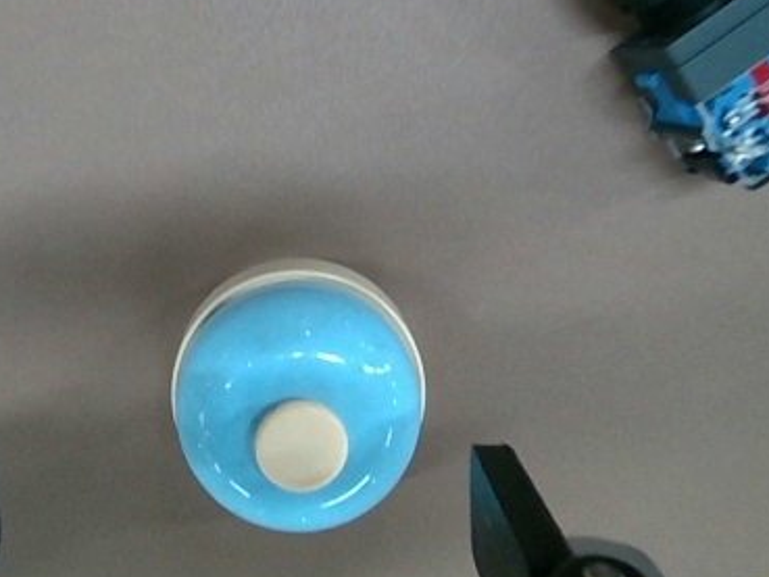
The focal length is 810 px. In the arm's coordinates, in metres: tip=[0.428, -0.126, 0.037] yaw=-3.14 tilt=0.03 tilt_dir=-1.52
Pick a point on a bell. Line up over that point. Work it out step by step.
Bell: at (301, 419)
Spot straight below the gripper: (235, 436)
Error right in the picture ≈ 0.014 m
Error up in the picture ≈ 0.005 m
Picture right, in the arm's axes = (cos(yaw), sin(yaw)) = (cos(-3.14), sin(-3.14)) = (-1.000, -0.002)
Picture up, in the arm's axes = (-sin(yaw), cos(yaw)) = (0.002, -1.000)
Move = error right × picture right + error up × picture up = 0.014 × (-1.000, -0.002) + 0.005 × (0.002, -1.000) = (-0.014, -0.005) m
Goal = tip + move = (0.428, -0.126) + (-0.014, -0.005) = (0.414, -0.131) m
Distance to move = √((-0.014)² + (-0.005)²) = 0.015 m
Already lined up (within 0.02 m)? 0.015 < 0.02, so yes
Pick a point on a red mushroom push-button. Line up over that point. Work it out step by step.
Red mushroom push-button: at (678, 19)
Spot straight below the gripper: (235, 436)
Error right in the picture ≈ 0.100 m
Error up in the picture ≈ 0.090 m
Picture right, in the arm's axes = (cos(yaw), sin(yaw)) = (cos(-3.14), sin(-3.14)) = (-1.000, -0.002)
Picture up, in the arm's axes = (-sin(yaw), cos(yaw)) = (0.002, -1.000)
Move = error right × picture right + error up × picture up = 0.100 × (-1.000, -0.002) + 0.090 × (0.002, -1.000) = (-0.100, -0.090) m
Goal = tip + move = (0.428, -0.126) + (-0.100, -0.090) = (0.328, -0.216) m
Distance to move = √((-0.100)² + (-0.090)²) = 0.135 m
Already lined up (within 0.02 m)? 0.135 ≥ 0.02, so no
